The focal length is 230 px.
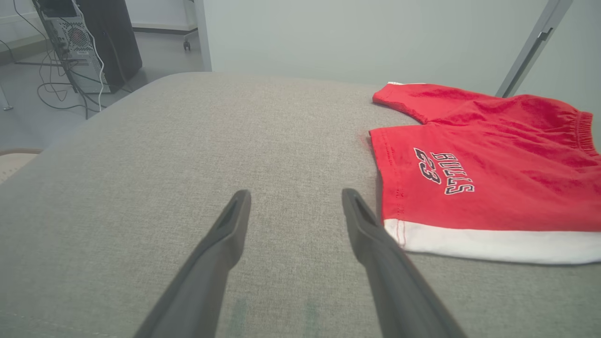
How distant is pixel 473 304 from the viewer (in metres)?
0.162

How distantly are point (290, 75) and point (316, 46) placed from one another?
0.117 metres

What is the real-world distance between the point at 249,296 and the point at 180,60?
2.299m

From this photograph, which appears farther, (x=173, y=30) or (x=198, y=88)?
(x=173, y=30)

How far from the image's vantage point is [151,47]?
85.95 inches

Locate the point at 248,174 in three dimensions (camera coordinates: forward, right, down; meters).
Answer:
(0.228, -0.050, 0.011)

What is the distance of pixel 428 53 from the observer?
0.675 m

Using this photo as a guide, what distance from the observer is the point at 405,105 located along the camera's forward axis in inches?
13.42

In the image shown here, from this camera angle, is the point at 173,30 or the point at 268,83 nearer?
the point at 268,83

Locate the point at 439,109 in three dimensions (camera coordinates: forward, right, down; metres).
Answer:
(0.344, 0.211, -0.080)

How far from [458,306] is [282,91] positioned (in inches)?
13.78

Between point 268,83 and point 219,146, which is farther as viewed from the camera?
point 268,83

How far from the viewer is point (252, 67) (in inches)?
29.15

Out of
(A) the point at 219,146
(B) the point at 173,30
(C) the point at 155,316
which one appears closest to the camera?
(C) the point at 155,316

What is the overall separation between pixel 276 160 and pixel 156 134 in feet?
0.495

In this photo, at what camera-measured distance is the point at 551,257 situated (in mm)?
183

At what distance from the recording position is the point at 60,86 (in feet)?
4.407

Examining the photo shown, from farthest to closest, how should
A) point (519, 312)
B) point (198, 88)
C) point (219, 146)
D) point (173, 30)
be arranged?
1. point (173, 30)
2. point (198, 88)
3. point (219, 146)
4. point (519, 312)

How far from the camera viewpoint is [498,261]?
0.595 feet

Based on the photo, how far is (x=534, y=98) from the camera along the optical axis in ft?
1.080

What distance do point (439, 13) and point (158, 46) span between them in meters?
2.480

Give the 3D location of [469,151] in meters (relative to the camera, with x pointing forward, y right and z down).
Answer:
(0.261, 0.196, -0.013)

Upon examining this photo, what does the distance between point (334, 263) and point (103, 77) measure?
4.955 ft
